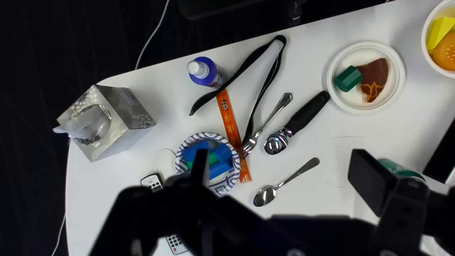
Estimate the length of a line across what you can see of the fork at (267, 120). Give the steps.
Physical size ≈ 18.1 cm
Edge pixels: (240, 155), (290, 93)
Size in pixels = √((290 - 240)² + (155 - 93)²) = 80 px
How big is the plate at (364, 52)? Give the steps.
Physical size ≈ 14.7 cm
Edge pixels: (352, 44), (379, 110)
Size in pixels = √((379 - 352)² + (110 - 44)²) = 71 px
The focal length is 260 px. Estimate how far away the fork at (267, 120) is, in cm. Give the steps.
Distance from the camera = focal length × physical size / size in pixels = 260 × 18.1 / 80 = 58.8 cm
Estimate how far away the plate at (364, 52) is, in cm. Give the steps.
Distance from the camera = focal length × physical size / size in pixels = 260 × 14.7 / 71 = 53.8 cm
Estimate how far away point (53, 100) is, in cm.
140.1
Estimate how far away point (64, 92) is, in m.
1.384
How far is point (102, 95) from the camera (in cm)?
50.9
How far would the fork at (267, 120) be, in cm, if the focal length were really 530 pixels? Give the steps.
Distance from the camera = focal length × physical size / size in pixels = 530 × 18.1 / 80 = 119.9 cm
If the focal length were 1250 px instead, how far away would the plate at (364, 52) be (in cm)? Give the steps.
Distance from the camera = focal length × physical size / size in pixels = 1250 × 14.7 / 71 = 258.8 cm
